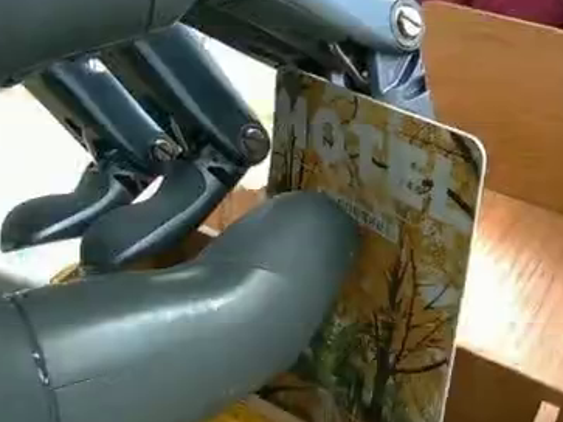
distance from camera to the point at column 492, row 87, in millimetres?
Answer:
242
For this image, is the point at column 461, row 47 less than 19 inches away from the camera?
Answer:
Yes
